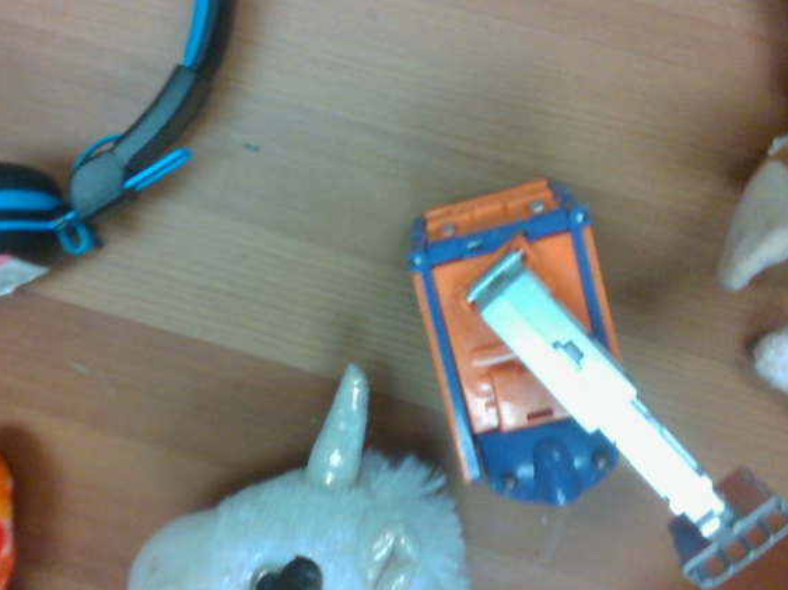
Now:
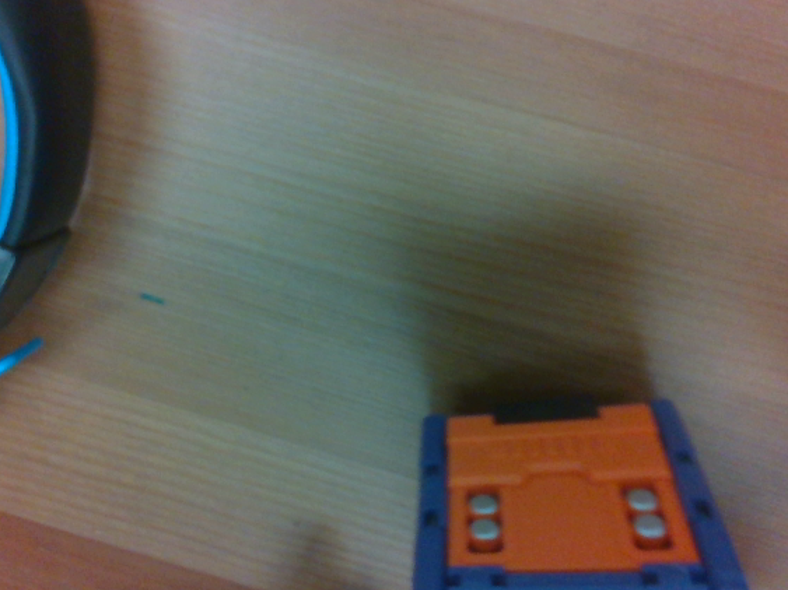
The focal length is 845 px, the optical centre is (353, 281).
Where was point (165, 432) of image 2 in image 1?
[252, 248]
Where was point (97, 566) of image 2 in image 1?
[192, 364]
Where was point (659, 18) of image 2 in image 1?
out of view
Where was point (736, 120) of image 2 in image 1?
[607, 19]
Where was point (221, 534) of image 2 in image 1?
[285, 331]
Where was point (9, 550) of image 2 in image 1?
[127, 352]
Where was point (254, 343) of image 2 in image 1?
[316, 177]
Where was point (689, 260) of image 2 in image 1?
[588, 109]
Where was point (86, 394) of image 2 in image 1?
[200, 220]
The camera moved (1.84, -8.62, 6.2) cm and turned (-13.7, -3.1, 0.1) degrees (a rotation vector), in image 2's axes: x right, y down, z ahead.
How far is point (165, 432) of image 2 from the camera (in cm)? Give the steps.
In image 1: (252, 248)
Lens distortion: small
Corrected for the turn = (252, 248) rotated by (13.7, 3.1, -0.1) degrees = (295, 41)
Parallax in y = 41 - 432 = -391 px
Pixels from centre = 41 - 281 = -240 px
Depth = (focal length * move down - pixels from centre * move ahead) / parallax = (845 * (-8.62) - (-240) * 6.2) / (-391) = (-7283.9 - (-1488)) / (-391) = -5795.9 / (-391) = 14.8 cm
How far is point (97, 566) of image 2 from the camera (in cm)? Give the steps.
In image 1: (192, 364)
Lens distortion: small
Corrected for the turn = (192, 364) rotated by (13.7, 3.1, -0.1) degrees = (238, 161)
Parallax in y = 161 - 566 = -405 px
Pixels from centre = 161 - 281 = -120 px
Depth = (focal length * move down - pixels from centre * move ahead) / parallax = (845 * (-8.62) - (-120) * 6.2) / (-405) = (-7283.9 - (-744)) / (-405) = -6539.9 / (-405) = 16.1 cm
